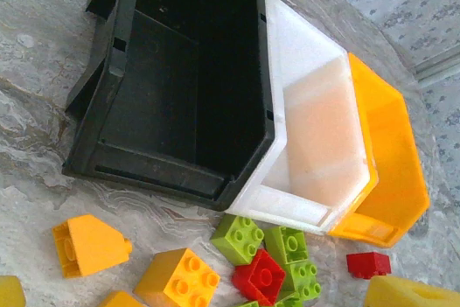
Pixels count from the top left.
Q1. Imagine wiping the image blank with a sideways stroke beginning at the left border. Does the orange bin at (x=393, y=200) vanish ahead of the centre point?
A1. No

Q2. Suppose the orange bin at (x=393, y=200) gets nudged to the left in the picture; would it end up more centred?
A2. Yes

